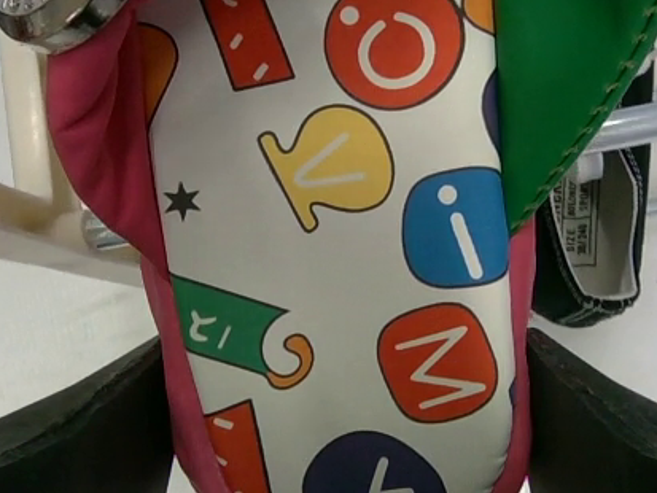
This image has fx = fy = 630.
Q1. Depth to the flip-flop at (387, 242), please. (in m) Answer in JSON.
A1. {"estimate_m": 0.113}

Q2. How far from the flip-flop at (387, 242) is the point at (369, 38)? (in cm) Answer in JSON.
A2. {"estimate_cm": 3.6}

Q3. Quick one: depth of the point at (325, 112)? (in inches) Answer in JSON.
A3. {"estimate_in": 4.4}

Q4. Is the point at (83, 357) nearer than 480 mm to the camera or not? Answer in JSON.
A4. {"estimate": true}

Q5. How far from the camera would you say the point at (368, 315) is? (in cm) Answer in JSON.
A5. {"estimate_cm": 11.5}

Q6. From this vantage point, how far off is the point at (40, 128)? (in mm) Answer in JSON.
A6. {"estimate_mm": 173}

